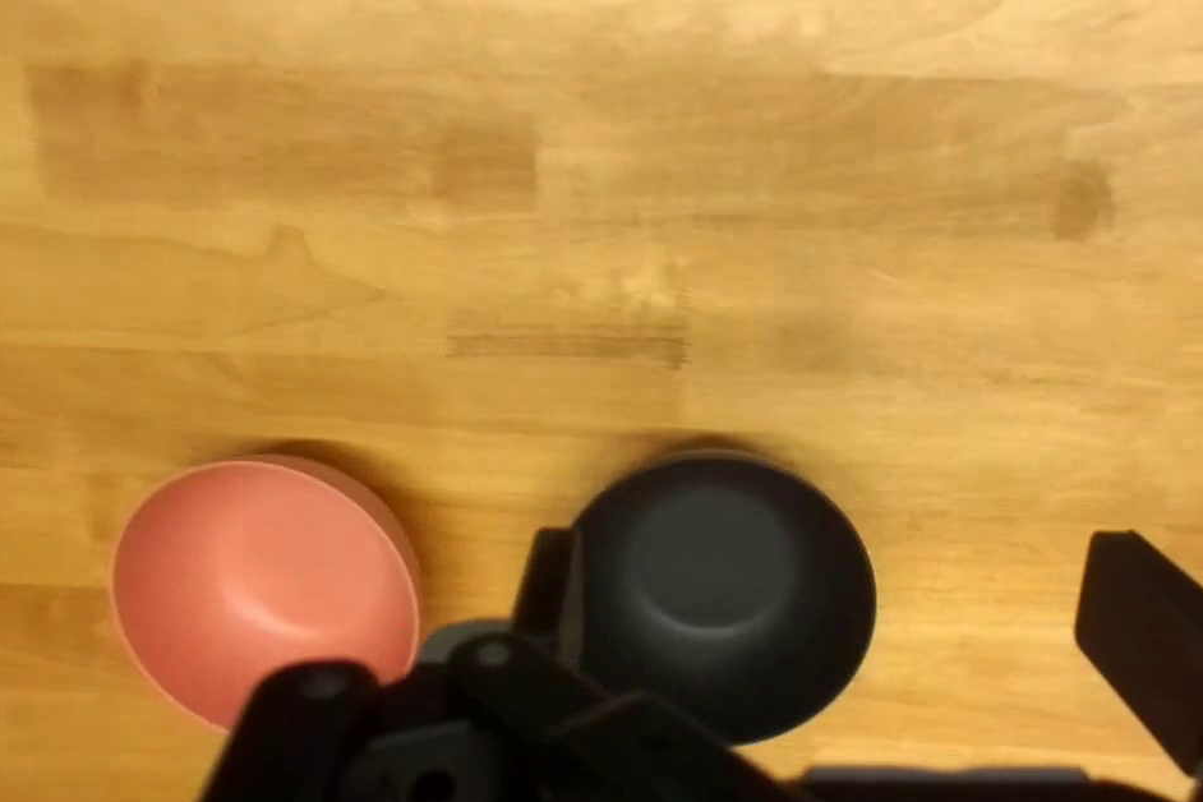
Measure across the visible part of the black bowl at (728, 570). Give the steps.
Real span ≈ 17.6 cm
Edge pixels: (574, 526), (864, 653)
Span in the image = sqrt((864 - 574)^2 + (653 - 526)^2) = 317 px
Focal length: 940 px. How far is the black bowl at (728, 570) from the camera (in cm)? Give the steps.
Distance = focal length * real span / span in the image = 940 * 17.6 / 317 = 52.2 cm
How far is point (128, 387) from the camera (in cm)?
54.3
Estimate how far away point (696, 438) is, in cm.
52.9
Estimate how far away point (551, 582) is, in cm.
13.5
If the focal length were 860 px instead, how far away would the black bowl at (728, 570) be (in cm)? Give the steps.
Distance = focal length * real span / span in the image = 860 * 17.6 / 317 = 47.7 cm
